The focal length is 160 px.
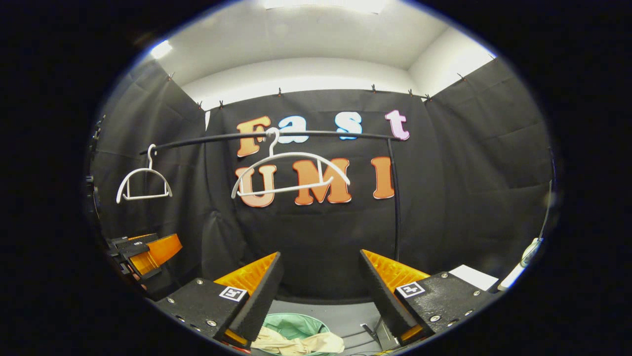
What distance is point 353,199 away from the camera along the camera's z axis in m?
1.03

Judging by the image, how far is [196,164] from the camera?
0.91 meters

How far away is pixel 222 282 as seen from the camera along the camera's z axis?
0.08 meters

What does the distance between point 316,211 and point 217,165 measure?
852mm

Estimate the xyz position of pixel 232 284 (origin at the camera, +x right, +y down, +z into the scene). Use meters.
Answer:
(-0.061, 0.085, 0.079)

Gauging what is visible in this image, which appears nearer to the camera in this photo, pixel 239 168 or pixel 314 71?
pixel 239 168

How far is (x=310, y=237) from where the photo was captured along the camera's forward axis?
99.8cm

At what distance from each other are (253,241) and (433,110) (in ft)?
6.81

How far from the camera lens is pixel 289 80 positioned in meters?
1.57

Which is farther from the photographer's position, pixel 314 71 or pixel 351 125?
pixel 314 71

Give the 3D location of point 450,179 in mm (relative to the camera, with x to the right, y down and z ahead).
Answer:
(1166, -25, 1016)

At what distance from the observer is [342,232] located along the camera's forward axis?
0.99 meters

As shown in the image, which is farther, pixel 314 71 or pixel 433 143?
pixel 314 71

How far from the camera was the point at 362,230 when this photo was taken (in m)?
0.99

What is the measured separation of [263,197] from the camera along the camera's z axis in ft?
3.46

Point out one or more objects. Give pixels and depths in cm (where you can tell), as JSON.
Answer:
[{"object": "round mint-green laundry hamper", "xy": [292, 327]}, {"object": "black rail", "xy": [316, 133], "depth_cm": 48.2}]

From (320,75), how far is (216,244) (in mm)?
2320

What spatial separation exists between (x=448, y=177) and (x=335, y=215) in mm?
1076
